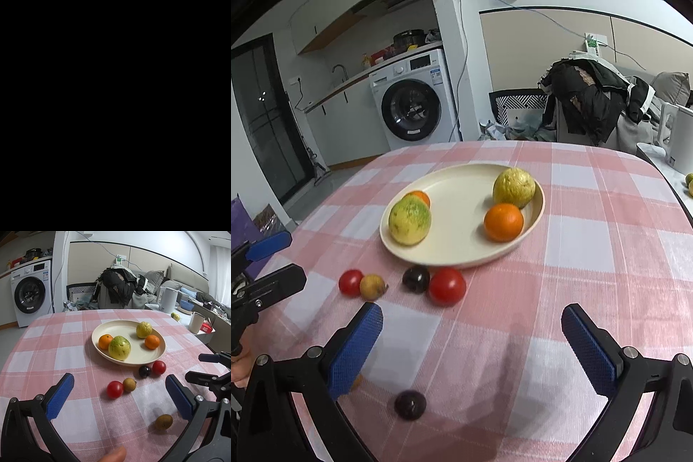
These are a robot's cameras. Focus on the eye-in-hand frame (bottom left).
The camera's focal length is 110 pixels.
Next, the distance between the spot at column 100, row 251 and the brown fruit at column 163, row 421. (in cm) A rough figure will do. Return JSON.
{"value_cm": 200}
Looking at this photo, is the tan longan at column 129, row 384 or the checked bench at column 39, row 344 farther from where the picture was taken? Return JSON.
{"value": "checked bench"}
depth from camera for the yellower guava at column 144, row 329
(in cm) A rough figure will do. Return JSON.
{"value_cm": 29}
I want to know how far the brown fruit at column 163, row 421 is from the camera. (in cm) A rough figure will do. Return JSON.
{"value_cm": 12}
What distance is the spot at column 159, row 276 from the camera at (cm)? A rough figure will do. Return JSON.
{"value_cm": 125}
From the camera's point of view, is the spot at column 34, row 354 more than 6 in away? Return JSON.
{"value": true}
